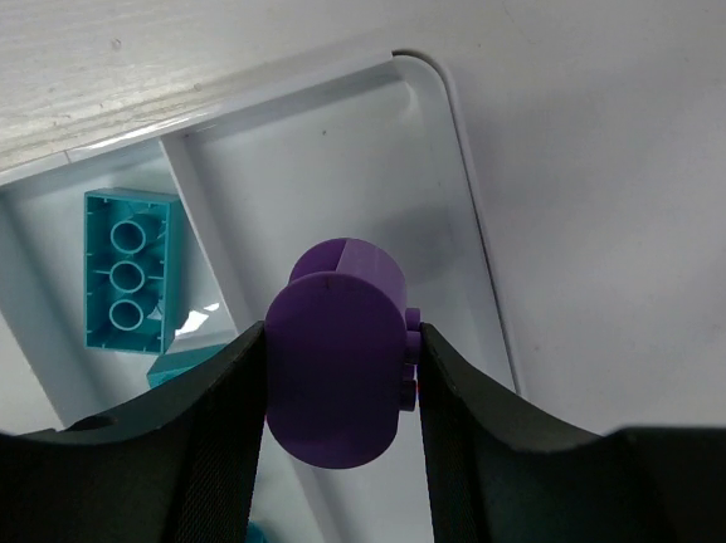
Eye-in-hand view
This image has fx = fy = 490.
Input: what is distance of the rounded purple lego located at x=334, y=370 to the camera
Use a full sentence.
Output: The rounded purple lego located at x=334, y=370 appears at a camera distance of 12.5 cm.
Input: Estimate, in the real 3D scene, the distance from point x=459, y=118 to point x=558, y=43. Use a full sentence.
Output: The direct distance between point x=459, y=118 and point x=558, y=43 works out to 5.6 cm.
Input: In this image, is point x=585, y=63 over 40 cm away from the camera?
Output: No.
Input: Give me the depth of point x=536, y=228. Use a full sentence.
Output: Point x=536, y=228 lies at roughly 23.0 cm from the camera.
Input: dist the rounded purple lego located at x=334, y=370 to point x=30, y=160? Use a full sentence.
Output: The Euclidean distance from the rounded purple lego located at x=334, y=370 to point x=30, y=160 measures 16.5 cm.
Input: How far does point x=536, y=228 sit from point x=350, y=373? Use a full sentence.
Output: The actual distance between point x=350, y=373 and point x=536, y=228 is close to 14.2 cm.
